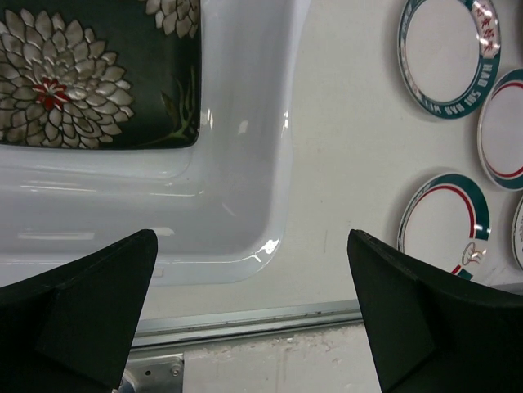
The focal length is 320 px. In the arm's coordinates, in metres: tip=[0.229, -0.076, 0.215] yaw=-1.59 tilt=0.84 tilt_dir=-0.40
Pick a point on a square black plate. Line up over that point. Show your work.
Square black plate: pixel (82, 74)
Where the gripper would land: (184, 193)
Offset right in the image ≈ -0.091 m
Offset up in the image ≈ 0.118 m
Image right, in the arm's axes = (cos(yaw), sin(yaw)) = (cos(-1.59), sin(-1.59)) = (-0.019, -1.000)
Image up, in the arm's axes = (-sin(yaw), cos(yaw)) = (1.000, -0.019)
Move = offset right × image right + offset up × image up = -0.091 × (-0.019, -1.000) + 0.118 × (1.000, -0.019) = (0.120, 0.089) m
New position = tip + move = (0.229, -0.076) + (0.120, 0.089) = (0.349, 0.013) m
Length of the move = √(0.120² + 0.089²) = 0.149 m
Already lined up (within 0.02 m)? 0.149 ≥ 0.02, so no
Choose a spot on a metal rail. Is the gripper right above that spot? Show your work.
Metal rail: pixel (246, 322)
Where the gripper would land: (184, 193)
Offset right in the image ≈ 0.070 m
Offset up in the image ≈ -0.167 m
Image right, in the arm's axes = (cos(yaw), sin(yaw)) = (cos(-1.59), sin(-1.59)) = (-0.019, -1.000)
Image up, in the arm's axes = (-sin(yaw), cos(yaw)) = (1.000, -0.019)
Move = offset right × image right + offset up × image up = 0.070 × (-0.019, -1.000) + (-0.167) × (1.000, -0.019) = (-0.168, -0.067) m
New position = tip + move = (0.229, -0.076) + (-0.168, -0.067) = (0.061, -0.143) m
Length of the move = √((-0.168)² + (-0.067)²) = 0.181 m
Lined up (within 0.02 m)? 0.181 ≥ 0.02, so no
